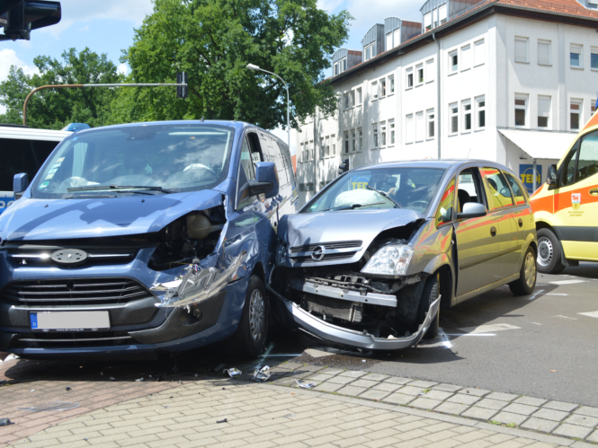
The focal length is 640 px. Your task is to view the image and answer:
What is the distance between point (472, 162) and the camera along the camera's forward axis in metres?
7.44

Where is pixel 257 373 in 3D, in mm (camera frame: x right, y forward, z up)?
(-329, 5101, -1189)

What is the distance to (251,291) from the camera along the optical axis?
5.48m

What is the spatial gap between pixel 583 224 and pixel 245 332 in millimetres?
7181

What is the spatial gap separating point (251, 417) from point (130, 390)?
116 centimetres

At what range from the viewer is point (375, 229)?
5.65 m

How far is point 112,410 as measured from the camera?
425cm

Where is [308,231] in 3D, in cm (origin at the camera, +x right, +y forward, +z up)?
(9, 600, -7)

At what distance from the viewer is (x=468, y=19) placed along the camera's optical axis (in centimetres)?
3436

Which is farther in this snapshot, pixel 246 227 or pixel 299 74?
pixel 299 74

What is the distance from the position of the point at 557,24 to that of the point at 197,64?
66.3 ft

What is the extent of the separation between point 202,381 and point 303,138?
56857 mm

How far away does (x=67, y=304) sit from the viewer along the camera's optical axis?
4746 mm

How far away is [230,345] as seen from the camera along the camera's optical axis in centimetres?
538

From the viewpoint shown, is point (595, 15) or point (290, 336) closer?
point (290, 336)

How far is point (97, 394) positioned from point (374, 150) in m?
42.8

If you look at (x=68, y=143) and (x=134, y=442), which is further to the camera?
(x=68, y=143)

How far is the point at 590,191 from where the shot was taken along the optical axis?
1018 centimetres

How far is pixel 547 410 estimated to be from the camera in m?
4.17

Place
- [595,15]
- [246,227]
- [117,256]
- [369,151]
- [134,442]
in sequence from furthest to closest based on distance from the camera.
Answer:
[369,151], [595,15], [246,227], [117,256], [134,442]

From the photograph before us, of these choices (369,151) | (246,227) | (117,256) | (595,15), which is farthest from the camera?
(369,151)

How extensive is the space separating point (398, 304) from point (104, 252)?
253 cm

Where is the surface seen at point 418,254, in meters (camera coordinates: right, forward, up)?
(1.06, 5.64, -0.27)
